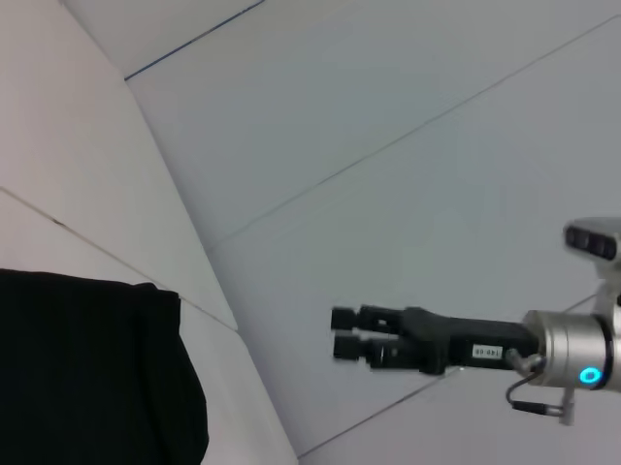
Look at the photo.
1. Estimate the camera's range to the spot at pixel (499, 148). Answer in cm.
90.9 cm
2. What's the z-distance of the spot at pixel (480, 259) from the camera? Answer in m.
0.865 m
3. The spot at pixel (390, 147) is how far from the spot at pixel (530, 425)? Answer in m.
0.455 m
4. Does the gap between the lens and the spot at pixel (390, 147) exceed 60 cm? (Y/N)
Y
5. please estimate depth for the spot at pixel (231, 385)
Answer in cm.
71.5 cm
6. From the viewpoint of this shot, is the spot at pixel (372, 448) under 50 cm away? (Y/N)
N
